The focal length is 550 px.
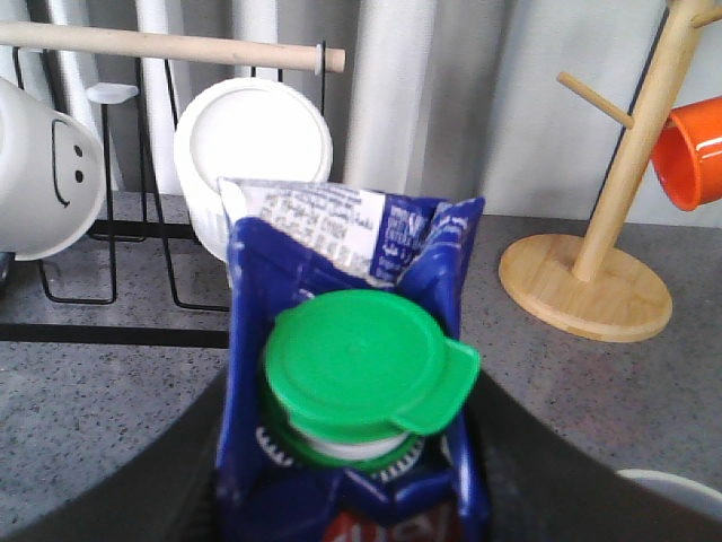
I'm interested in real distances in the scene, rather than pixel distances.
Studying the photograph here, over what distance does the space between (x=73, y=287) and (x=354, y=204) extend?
1.152 feet

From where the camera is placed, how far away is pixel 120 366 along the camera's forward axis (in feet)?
1.12

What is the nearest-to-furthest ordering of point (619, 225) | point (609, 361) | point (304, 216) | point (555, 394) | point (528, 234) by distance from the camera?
point (304, 216) → point (555, 394) → point (609, 361) → point (619, 225) → point (528, 234)

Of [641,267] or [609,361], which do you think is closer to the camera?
[609,361]

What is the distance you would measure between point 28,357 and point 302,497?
32.7cm

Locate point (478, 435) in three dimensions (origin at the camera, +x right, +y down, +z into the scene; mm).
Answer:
(18, 28, 83)

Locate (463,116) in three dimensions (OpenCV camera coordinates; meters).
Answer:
(0.091, -0.117, 0.501)

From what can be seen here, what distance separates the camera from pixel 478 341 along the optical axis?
39.1cm

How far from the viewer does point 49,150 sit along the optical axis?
10.78 inches

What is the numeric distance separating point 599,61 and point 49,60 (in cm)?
44.3

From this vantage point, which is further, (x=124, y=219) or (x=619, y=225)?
(x=124, y=219)

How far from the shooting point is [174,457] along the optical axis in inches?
2.94

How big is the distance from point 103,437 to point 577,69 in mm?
445

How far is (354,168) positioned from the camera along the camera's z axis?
0.50 m

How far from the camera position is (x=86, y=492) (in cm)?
6.9

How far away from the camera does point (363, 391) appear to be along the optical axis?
0.08m

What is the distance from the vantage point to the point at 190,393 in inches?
12.89

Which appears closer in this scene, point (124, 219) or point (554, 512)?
point (554, 512)

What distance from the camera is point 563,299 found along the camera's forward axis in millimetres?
422

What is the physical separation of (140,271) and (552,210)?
0.38 m

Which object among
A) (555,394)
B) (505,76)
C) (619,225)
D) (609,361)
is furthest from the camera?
(505,76)

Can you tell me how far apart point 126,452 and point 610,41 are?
0.46m

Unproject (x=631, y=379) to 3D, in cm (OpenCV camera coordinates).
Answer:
(17.8, 8.8, 36.8)
